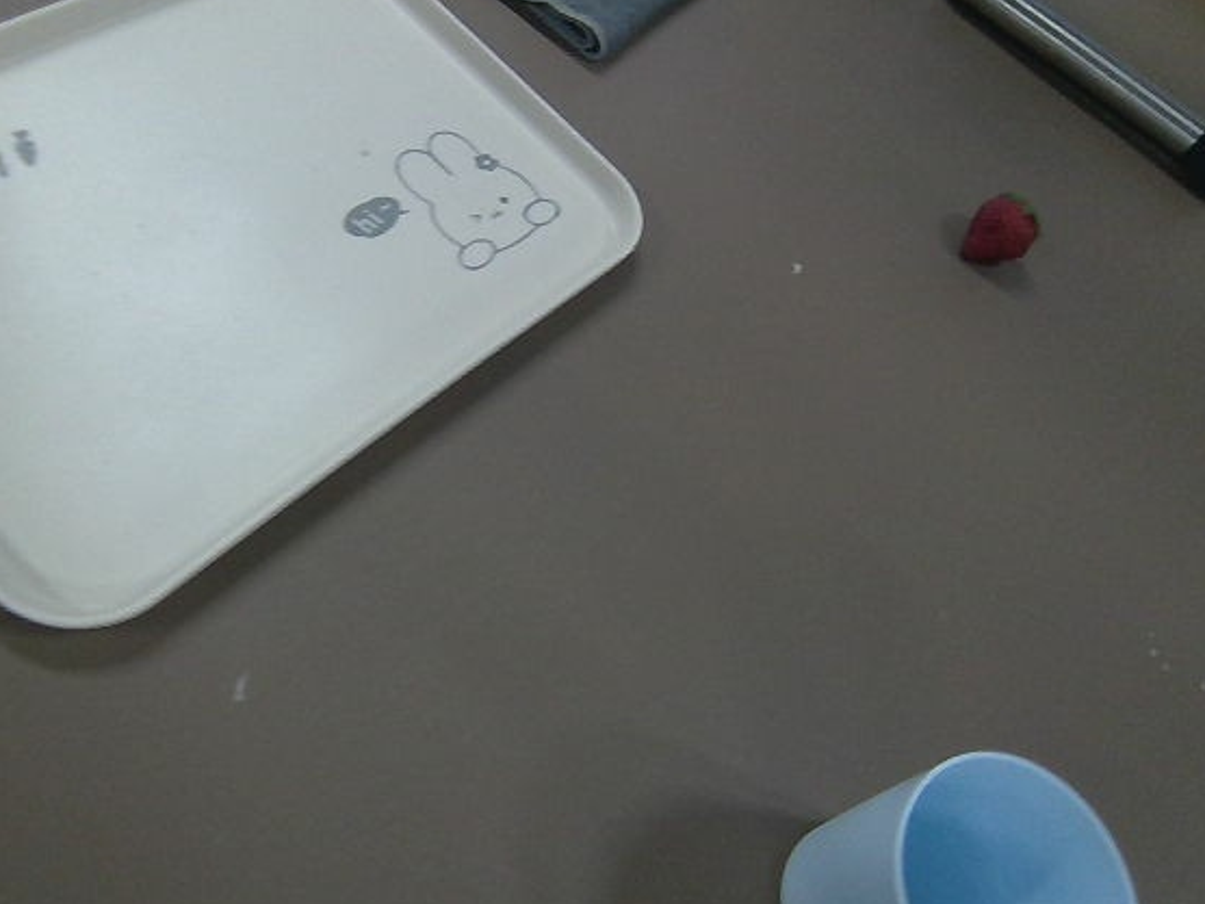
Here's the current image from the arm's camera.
Do you know how wide the strawberry near x=1002, y=233 is, in cm?

3.0

Estimate, in the real 3D scene, the distance from the cup near x=974, y=876 to the strawberry near x=1002, y=233. [cm]

31.3

Which of the two, the cup or the strawberry near x=1002, y=233, is further from the camera?

strawberry

